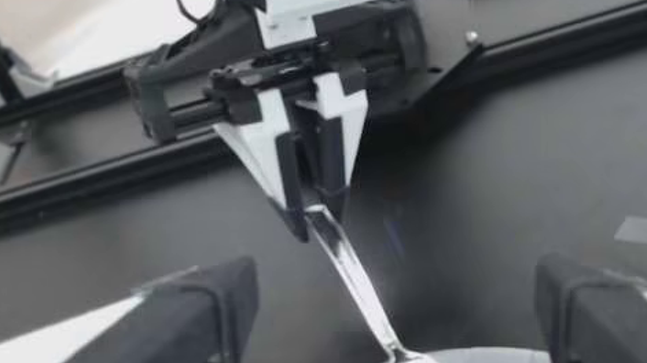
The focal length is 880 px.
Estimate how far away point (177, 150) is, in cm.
66.0
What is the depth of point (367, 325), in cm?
48.2
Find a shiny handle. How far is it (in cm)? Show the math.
Location: (326, 227)
Opposite edges: (313, 205), (400, 354)
Size in the image = √((400 − 313)² + (354 − 205)²) = 173 px
Physical size ≈ 9.5 cm
Depth = focal length × physical size / size in the image = 880 × 9.5 / 173 = 48.3 cm
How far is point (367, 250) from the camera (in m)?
0.53
